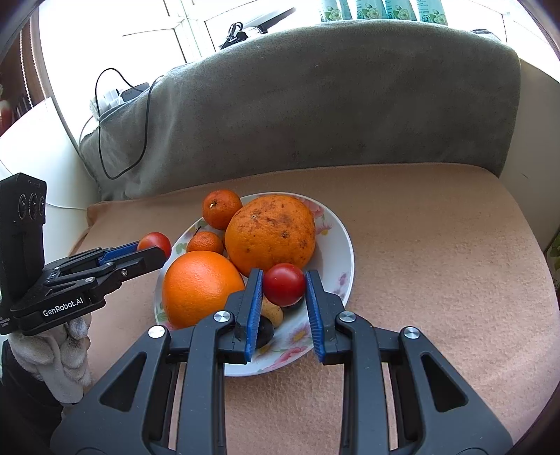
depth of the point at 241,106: 21.1 cm
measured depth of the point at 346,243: 15.3 cm
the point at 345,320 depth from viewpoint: 7.4 cm
